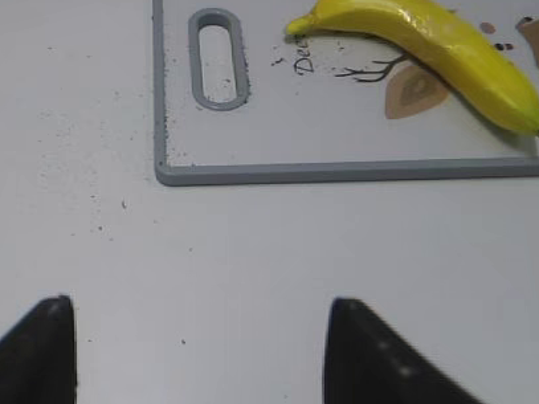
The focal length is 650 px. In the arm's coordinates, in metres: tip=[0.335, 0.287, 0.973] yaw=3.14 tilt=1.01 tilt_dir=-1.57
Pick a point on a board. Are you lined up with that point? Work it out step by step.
Board: pixel (358, 174)
Going straight down, the gripper lands: below the image
Error right in the image ≈ 0.102 m
Error up in the image ≈ 0.204 m
Image right, in the arm's axes = (cos(yaw), sin(yaw)) = (cos(3.14), sin(3.14)) = (-1.000, 0.002)
Image up, in the arm's axes = (-sin(yaw), cos(yaw)) = (-0.002, -1.000)
Move = error right × image right + error up × image up = 0.102 × (-1.000, 0.002) + 0.204 × (-0.002, -1.000) = (-0.102, -0.204) m
Target = tip + move = (0.335, 0.287) + (-0.102, -0.204) = (0.233, 0.083) m
Length of the move = √((-0.102)² + (-0.204)²) = 0.228 m
Lined up (within 0.02 m)? 0.228 ≥ 0.02, so no
